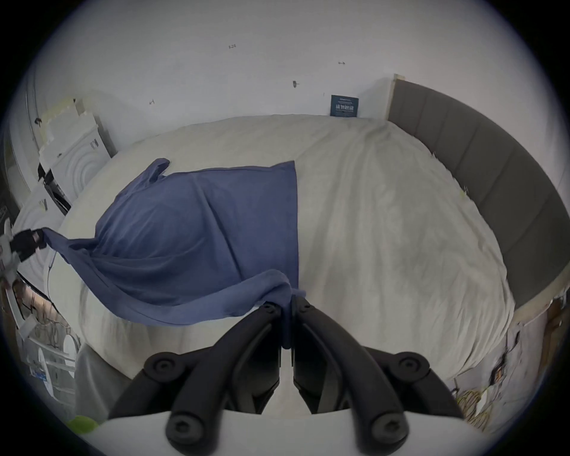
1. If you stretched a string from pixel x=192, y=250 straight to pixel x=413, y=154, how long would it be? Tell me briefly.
About 0.737 m.
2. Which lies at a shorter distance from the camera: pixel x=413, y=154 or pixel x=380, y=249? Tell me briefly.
Should be pixel x=380, y=249.
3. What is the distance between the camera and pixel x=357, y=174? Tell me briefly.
It's roughly 0.404 m from the lens.
